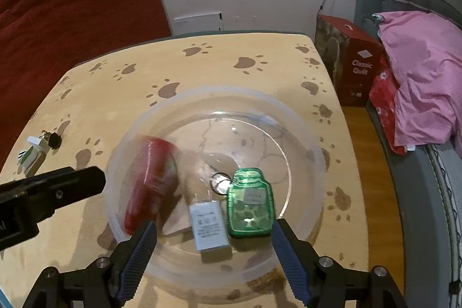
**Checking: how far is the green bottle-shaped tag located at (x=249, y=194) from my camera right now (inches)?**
7.0 inches, roughly.

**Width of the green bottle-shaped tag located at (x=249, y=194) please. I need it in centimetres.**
4.1 centimetres

